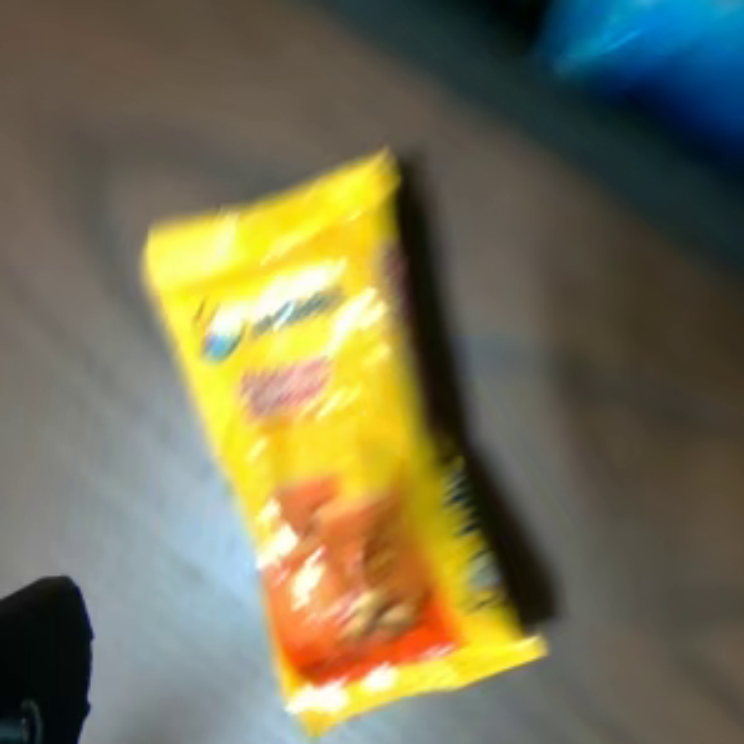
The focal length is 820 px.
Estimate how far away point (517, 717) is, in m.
0.205
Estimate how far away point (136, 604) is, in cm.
21.8
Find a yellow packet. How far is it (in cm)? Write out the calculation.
Pixel: (271, 271)
Edge pixels: (265, 201), (421, 693)
Span in pixels = √((421 − 265)² + (693 − 201)²) = 516 px
Real span ≈ 12.2 cm
Depth = focal length × real span / span in pixels = 820 × 12.2 / 516 = 19.4 cm
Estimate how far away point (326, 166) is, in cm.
20.5
